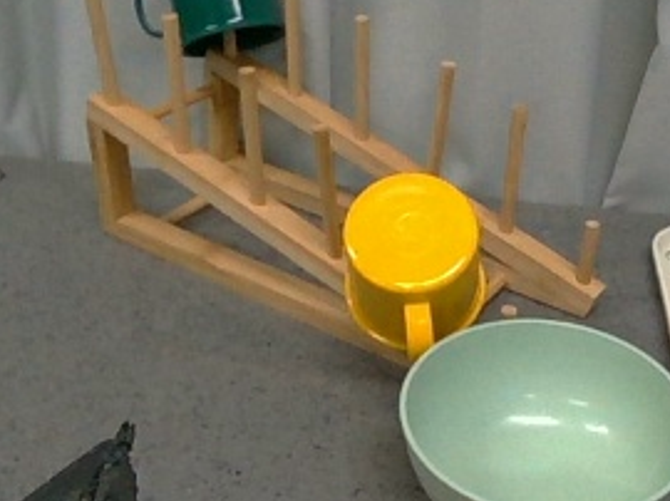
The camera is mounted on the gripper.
1. From the camera, how far is the spot at (356, 415)?
1: 53.6 centimeters 2: 36.6 centimeters
1
2. How much is the distance from the spot at (155, 269) to the spot at (356, 415)?
1: 19.7 centimeters 2: 11.9 centimeters 3: 32.3 centimeters
1
3. Between the spot at (150, 383) and the spot at (105, 420), how far is it?
1: 10.7 centimeters 2: 3.6 centimeters 3: 2.1 centimeters 4: 6.2 centimeters
2
4. What's the depth to the spot at (155, 269)?
1: 18.3 centimeters 2: 66.4 centimeters 3: 126.5 centimeters 4: 34.9 centimeters
2
5. Any idea how far the spot at (279, 3) is from the spot at (130, 184)?
1: 15.9 centimeters 2: 32.2 centimeters
1
6. Which has the lower depth value, the spot at (85, 274) or the spot at (150, 383)?
1: the spot at (150, 383) 2: the spot at (85, 274)
1
